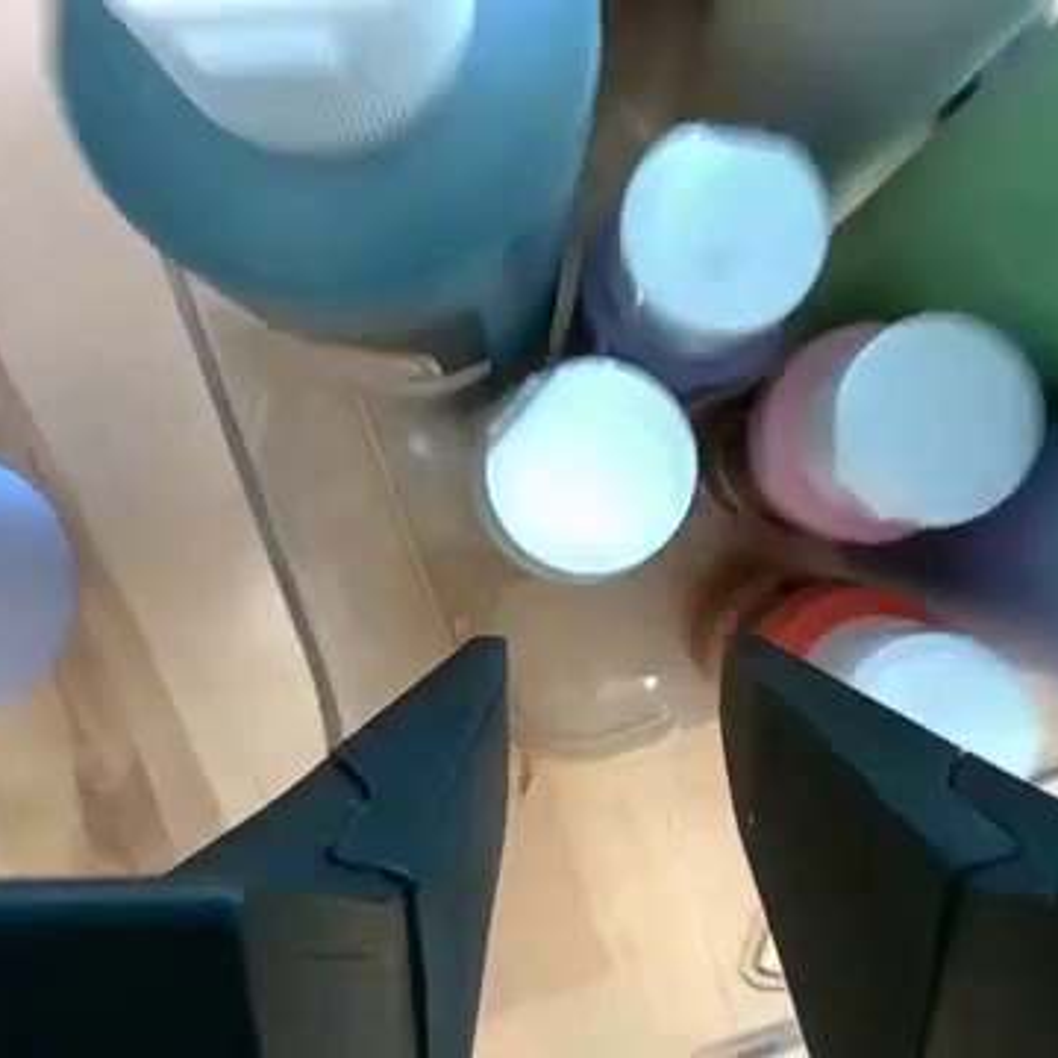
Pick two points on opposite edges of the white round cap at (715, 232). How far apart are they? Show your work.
Real size: about 2.7 cm
Endpoints: (621, 232), (830, 232)
Apparent size = 830 - 621 = 209 px
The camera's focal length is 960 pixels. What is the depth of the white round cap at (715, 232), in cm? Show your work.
Depth = focal length * real size / apparent size = 960 * 2.7 / 209 = 12.4 cm
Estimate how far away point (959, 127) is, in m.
0.131
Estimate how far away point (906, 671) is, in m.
0.123
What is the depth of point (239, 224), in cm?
8.6
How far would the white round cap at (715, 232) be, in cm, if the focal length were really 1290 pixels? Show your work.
Depth = focal length * real size / apparent size = 1290 * 2.7 / 209 = 16.7 cm
